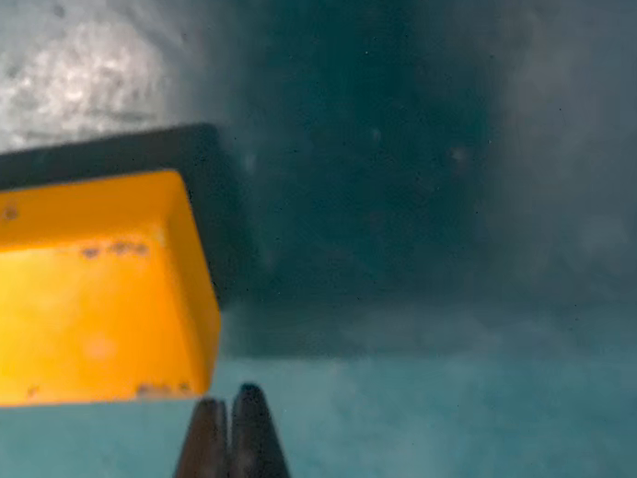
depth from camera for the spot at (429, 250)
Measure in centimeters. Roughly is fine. It's 10 cm away.
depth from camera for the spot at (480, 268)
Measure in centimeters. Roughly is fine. It's 10 cm away.
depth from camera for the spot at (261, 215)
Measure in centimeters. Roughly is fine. It's 10 cm away.
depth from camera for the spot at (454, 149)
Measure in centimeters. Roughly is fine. It's 9 cm away.
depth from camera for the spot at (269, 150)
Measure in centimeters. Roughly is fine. It's 9 cm away.
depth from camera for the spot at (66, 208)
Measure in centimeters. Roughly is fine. It's 9 cm away.
